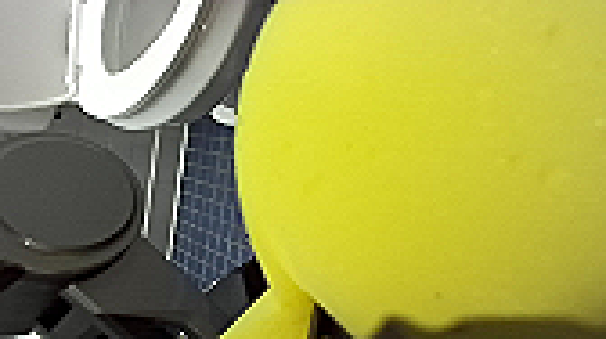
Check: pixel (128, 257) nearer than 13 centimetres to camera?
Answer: no
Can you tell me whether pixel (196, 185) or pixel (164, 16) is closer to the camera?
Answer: pixel (164, 16)
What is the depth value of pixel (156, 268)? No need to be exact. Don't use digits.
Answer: thirty centimetres
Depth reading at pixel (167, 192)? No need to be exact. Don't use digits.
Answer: one hundred sixteen centimetres
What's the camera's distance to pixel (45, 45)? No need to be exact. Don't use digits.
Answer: sixty-three centimetres
